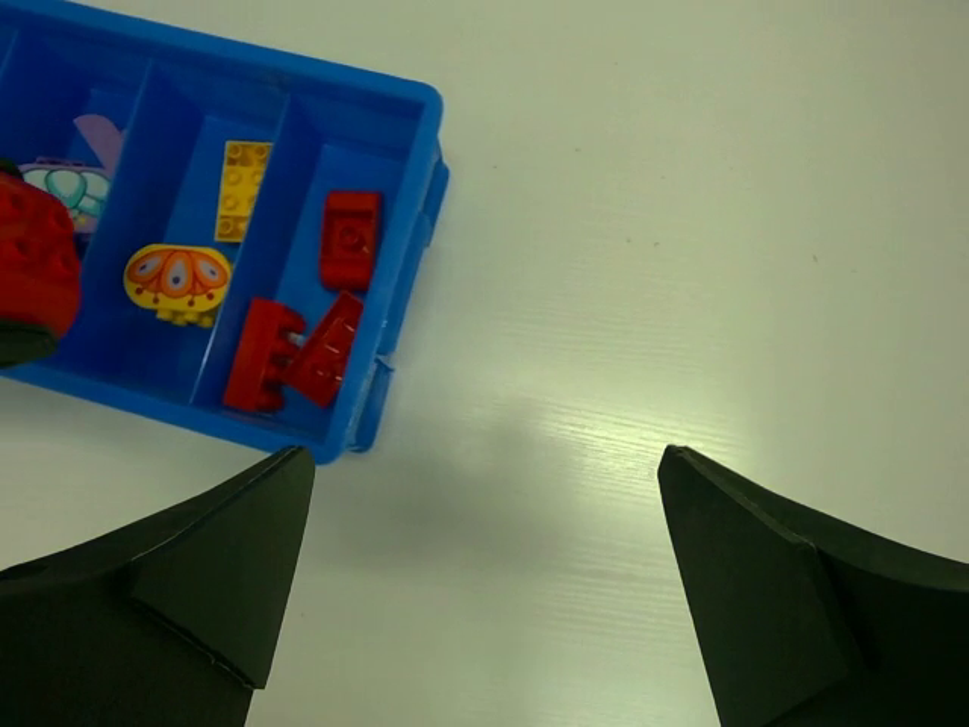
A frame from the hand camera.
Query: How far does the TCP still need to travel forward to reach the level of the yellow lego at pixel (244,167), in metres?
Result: about 0.250 metres
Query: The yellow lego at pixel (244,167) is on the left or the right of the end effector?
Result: left
